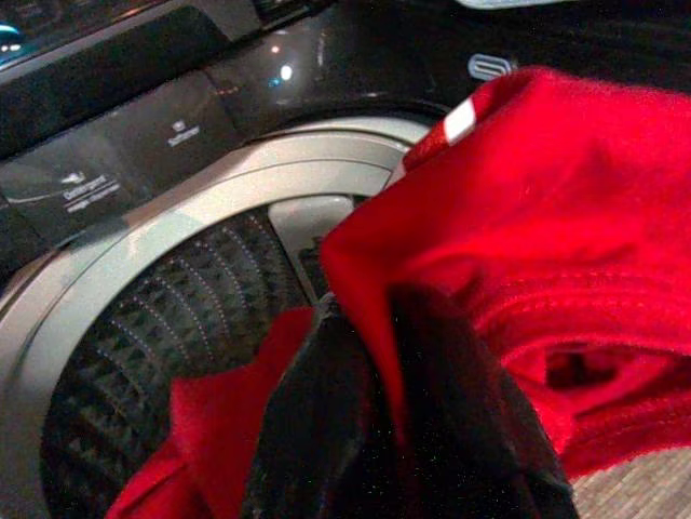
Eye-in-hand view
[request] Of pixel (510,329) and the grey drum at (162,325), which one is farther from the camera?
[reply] The grey drum at (162,325)
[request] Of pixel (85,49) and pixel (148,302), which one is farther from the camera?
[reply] Pixel (148,302)
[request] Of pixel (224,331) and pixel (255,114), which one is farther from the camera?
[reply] Pixel (224,331)
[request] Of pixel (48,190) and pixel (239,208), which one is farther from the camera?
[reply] Pixel (239,208)
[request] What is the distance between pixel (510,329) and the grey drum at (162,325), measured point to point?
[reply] Around 483 mm
